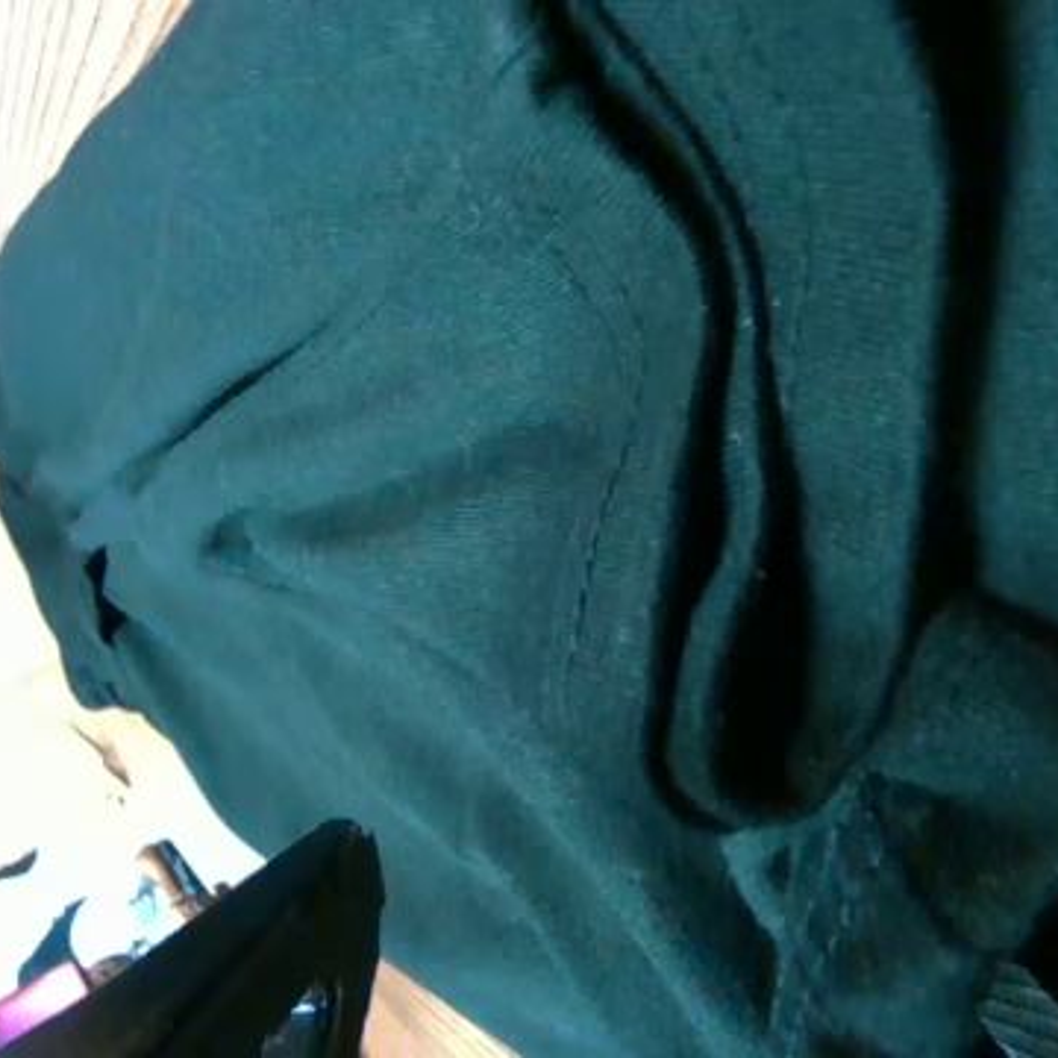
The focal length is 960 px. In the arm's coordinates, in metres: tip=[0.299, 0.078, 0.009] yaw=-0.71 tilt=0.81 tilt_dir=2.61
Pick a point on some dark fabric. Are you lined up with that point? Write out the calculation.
Dark fabric: at (548, 348)
Spot straight below the gripper: (701, 821)
Gap right in the picture ≈ -0.032 m
Gap up in the picture ≈ 0.041 m
Picture right, in the arm's axes = (cos(yaw), sin(yaw)) = (cos(-0.71), sin(-0.71)) = (0.758, -0.652)
Picture up, in the arm's axes = (-sin(yaw), cos(yaw)) = (0.652, 0.758)
Move = gap right * picture right + gap up * picture up = -0.032 * (0.758, -0.652) + 0.041 * (0.652, 0.758) = (0.002, 0.052) m
Goal = tip + move = (0.299, 0.078) + (0.002, 0.052) = (0.301, 0.130) m
Distance to move = sqrt(0.002^2 + 0.052^2) = 0.052 m
Lined up (within 0.02 m)? 0.052 >= 0.02, so no
